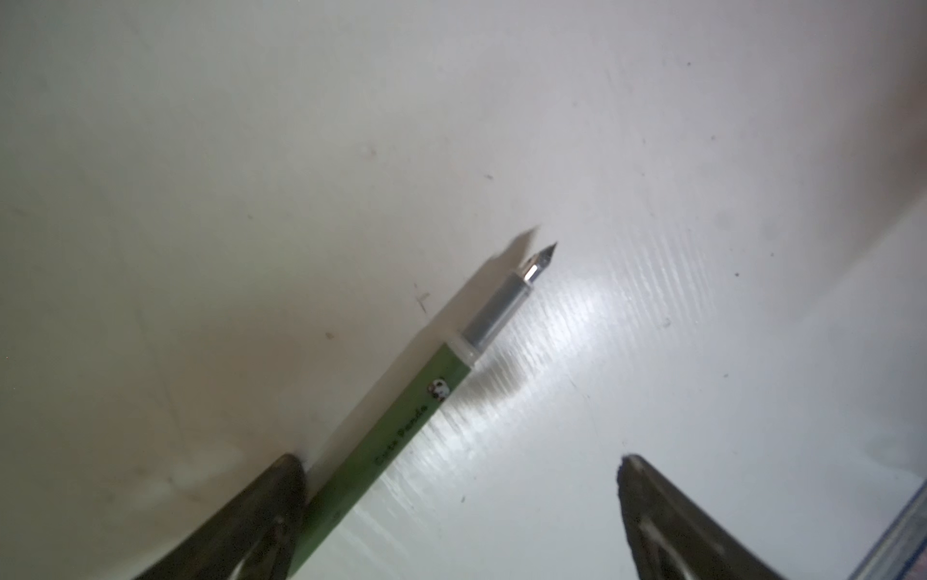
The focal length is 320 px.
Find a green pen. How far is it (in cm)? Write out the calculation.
Pixel: (442, 373)
Edge pixels: (402, 392), (430, 416)
Apparent size = √((430 - 402)² + (416 - 392)²) = 37 px
Real size ≈ 1.1 cm
Distance from the camera = focal length · real size / apparent size = 320 · 1.1 / 37 = 9.5 cm
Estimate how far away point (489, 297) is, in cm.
10.7
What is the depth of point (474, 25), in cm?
9.0
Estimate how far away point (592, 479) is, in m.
0.14
